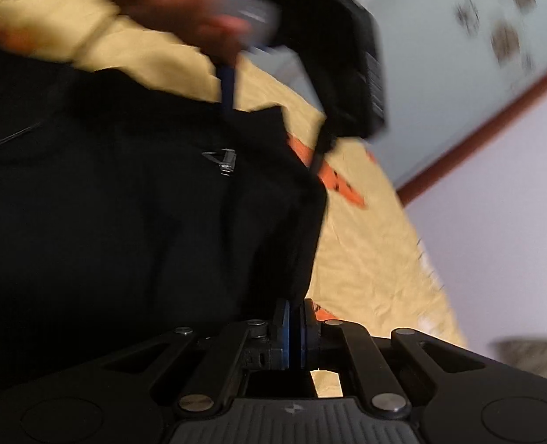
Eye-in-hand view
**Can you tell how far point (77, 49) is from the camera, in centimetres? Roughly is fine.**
Approx. 23 centimetres

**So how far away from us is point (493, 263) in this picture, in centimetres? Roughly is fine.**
Approx. 108 centimetres

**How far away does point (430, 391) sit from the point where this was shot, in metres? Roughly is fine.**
Approx. 0.06 metres

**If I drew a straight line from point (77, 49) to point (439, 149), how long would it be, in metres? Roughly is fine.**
Approx. 1.35 metres

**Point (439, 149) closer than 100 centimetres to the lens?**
Nope

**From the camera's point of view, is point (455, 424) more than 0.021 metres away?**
Yep

